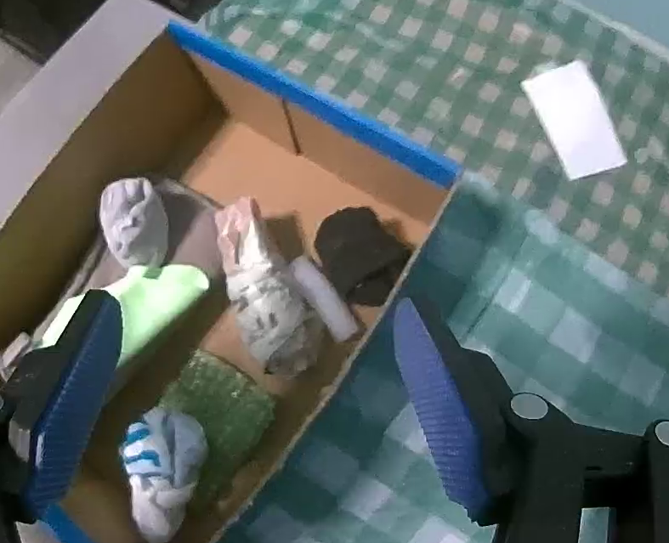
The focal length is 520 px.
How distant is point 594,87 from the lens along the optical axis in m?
0.739

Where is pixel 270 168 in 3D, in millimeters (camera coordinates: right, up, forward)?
(-51, 82, 409)

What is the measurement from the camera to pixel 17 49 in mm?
1337

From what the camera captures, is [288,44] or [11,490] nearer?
[11,490]

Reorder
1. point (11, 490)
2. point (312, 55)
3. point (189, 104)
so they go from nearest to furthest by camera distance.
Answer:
point (11, 490) → point (189, 104) → point (312, 55)

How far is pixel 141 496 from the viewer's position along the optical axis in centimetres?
30.2

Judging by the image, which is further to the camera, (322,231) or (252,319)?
(322,231)

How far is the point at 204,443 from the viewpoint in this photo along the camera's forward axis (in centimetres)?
32.4

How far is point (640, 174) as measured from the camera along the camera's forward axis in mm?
721

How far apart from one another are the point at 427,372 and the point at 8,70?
5.645 feet

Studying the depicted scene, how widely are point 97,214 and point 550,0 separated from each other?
2.578ft

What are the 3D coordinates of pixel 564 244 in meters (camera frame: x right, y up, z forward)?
(0.178, 0.014, 0.377)

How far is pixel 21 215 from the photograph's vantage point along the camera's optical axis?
0.302m

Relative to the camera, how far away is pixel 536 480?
2.89 inches

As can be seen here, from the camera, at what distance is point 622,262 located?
0.693 meters

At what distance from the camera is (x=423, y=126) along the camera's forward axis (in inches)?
30.83

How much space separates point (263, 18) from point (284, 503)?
30.53 inches

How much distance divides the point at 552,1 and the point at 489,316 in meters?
0.658

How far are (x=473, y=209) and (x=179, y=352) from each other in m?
0.243

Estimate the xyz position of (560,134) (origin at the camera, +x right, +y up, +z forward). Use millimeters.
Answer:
(354, 193, 736)

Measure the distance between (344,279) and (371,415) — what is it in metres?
0.099

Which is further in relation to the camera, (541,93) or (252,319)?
(541,93)

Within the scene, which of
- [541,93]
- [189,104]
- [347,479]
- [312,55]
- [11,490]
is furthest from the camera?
[312,55]
